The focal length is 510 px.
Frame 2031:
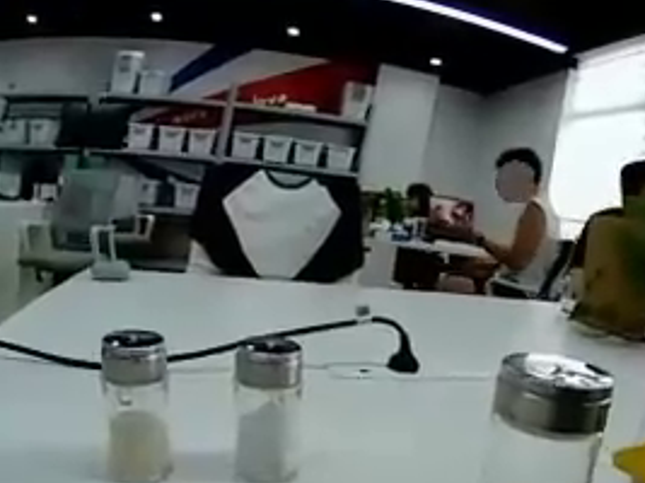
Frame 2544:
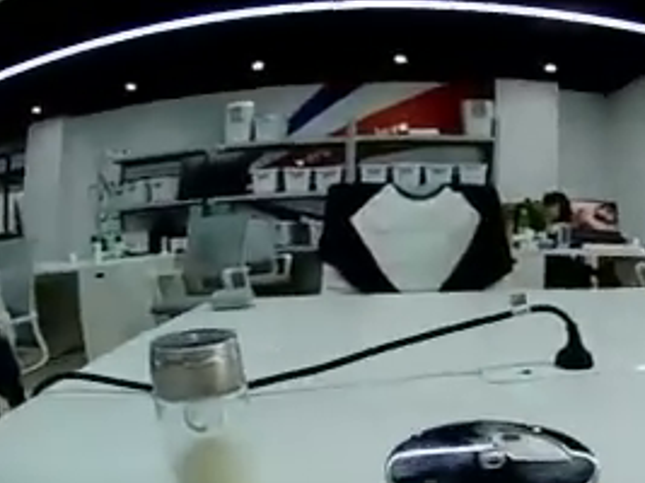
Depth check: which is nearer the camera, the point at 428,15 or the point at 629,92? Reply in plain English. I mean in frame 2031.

The point at 629,92.

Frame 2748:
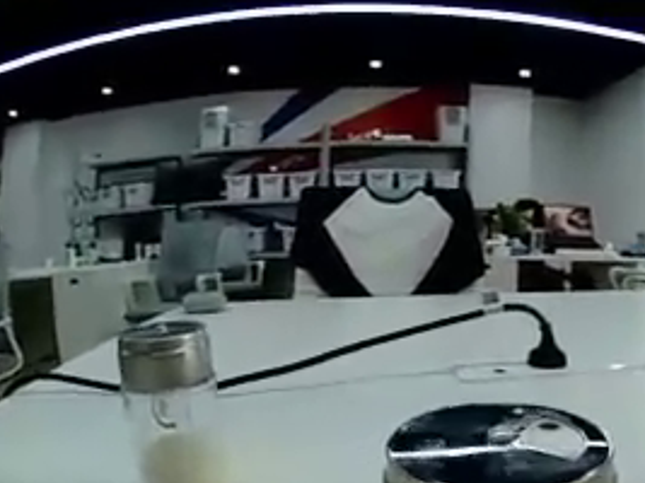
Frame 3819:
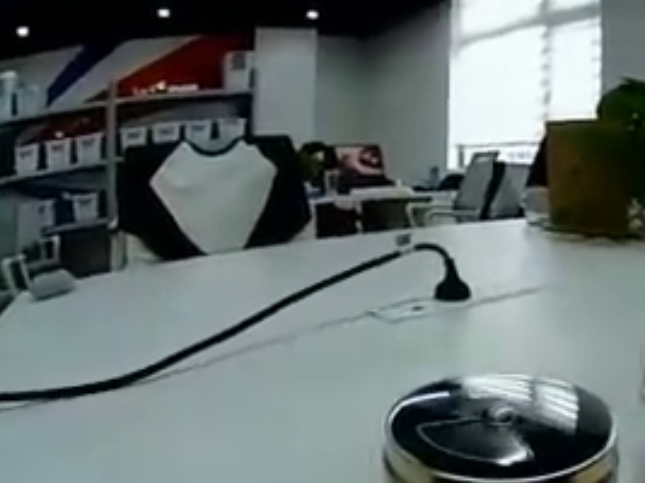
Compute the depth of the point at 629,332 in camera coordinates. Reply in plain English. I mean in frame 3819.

Approximately 1.2 feet.

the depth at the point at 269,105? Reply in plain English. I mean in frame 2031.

Somewhere near 16.7 feet.

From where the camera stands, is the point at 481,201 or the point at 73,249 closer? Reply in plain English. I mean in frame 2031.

The closer one is the point at 73,249.

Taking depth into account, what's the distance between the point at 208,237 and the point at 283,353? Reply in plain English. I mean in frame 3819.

That's roughly 2.6 feet.

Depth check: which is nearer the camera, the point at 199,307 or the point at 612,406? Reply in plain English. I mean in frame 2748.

The point at 612,406 sits closer.

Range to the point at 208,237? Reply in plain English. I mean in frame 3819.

Close to 3.8 feet.

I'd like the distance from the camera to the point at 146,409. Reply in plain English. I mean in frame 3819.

I'd estimate 1.0 feet.

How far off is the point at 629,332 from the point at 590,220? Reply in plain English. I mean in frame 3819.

Roughly 2.1 feet.

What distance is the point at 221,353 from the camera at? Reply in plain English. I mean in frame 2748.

That's 1.9 feet.

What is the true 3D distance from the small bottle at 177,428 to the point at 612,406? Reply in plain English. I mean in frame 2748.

Around 0.9 feet.

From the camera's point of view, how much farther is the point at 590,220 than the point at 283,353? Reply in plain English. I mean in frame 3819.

1.8 feet more distance.

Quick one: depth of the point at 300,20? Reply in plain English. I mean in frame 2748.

15.0 feet from the camera.

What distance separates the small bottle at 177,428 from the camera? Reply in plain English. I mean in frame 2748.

Somewhere near 0.7 feet.

